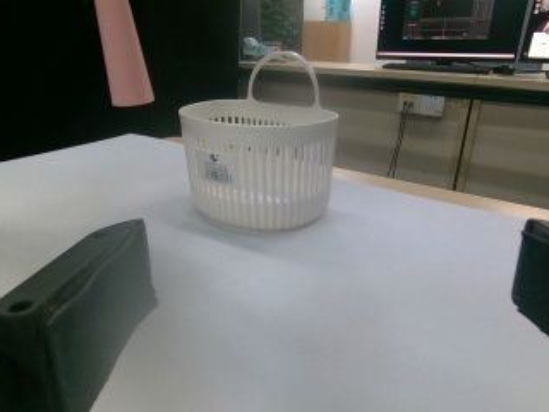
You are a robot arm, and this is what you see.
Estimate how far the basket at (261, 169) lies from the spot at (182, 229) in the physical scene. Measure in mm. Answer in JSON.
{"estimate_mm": 100}
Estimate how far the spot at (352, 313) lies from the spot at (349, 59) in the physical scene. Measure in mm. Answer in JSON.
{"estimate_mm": 4440}
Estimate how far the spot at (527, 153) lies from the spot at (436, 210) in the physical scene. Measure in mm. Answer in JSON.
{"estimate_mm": 1163}
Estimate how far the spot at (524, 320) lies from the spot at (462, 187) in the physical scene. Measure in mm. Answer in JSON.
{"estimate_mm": 1338}
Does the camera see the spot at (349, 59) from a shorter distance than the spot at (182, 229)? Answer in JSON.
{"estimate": false}
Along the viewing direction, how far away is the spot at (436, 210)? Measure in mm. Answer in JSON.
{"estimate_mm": 394}
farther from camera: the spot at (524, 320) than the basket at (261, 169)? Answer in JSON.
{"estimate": false}
